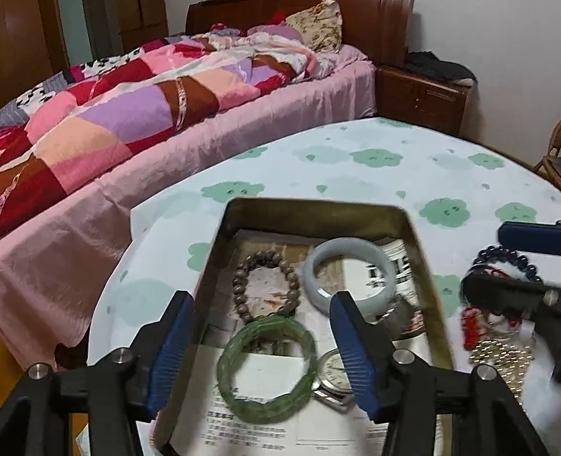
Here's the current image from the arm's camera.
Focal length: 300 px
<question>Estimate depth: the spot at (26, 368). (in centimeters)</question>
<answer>52.2 centimeters</answer>
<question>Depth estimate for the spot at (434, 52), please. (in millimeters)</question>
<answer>1433 millimeters</answer>
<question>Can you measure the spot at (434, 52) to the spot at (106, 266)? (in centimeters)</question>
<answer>197.9 centimeters</answer>
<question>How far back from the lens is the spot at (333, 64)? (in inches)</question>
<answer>53.2 inches</answer>
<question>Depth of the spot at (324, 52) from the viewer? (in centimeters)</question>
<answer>140.7 centimeters</answer>
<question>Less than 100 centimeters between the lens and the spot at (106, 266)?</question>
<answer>Yes</answer>
